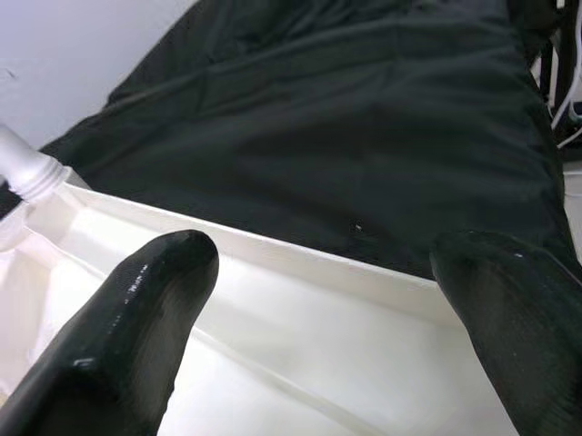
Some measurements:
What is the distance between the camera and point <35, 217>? ~301 millimetres
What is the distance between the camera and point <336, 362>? ~156 millimetres
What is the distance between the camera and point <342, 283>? ~171 millimetres
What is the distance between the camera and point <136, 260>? ~74 millimetres
